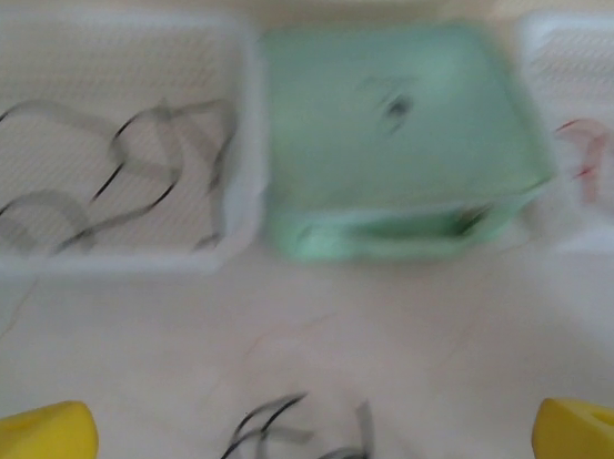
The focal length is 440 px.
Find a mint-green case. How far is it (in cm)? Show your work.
Position in the image: (410, 148)
Edges: (271, 144), (545, 139)
Size in pixels = sqrt((545 - 271)^2 + (144 - 139)^2) = 274 px
Actual size ≈ 23.8 cm
Distance = focal length * actual size / size in pixels = 440 * 23.8 / 274 = 38.2 cm
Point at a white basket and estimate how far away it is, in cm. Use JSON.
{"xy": [87, 68], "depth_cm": 43.8}
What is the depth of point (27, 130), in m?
0.454
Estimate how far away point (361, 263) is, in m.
0.420
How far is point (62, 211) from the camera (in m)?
0.415
